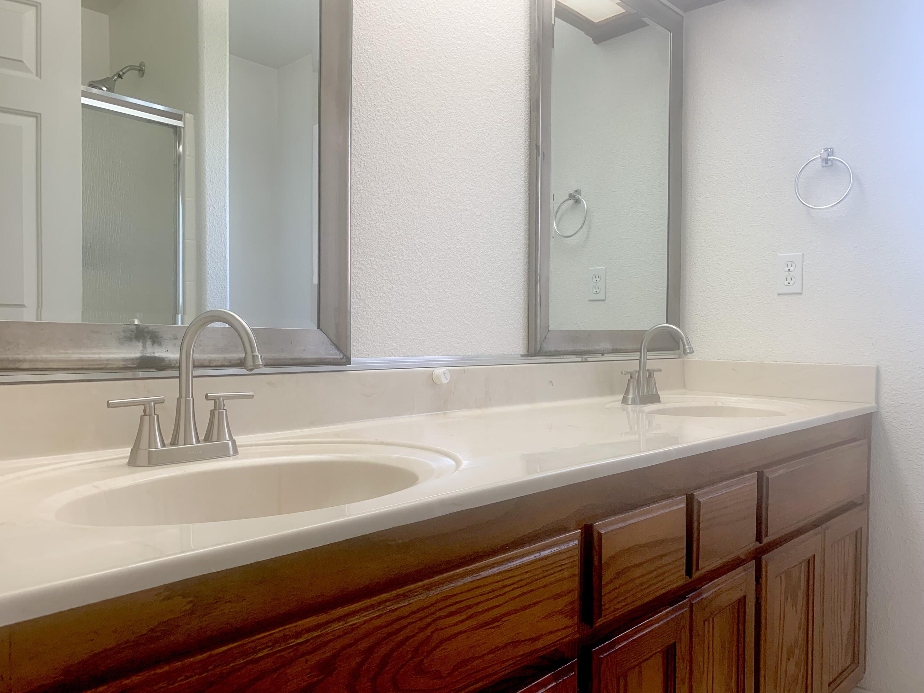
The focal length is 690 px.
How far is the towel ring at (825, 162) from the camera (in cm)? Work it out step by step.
Opposite edges: (845, 160), (802, 204)
Physical size: about 16.9 cm
Size in the image = sqrt((845 - 802)^2 + (204 - 160)^2) = 62 px
Distance = focal length * physical size / size in the image = 690 * 16.9 / 62 = 188.1 cm
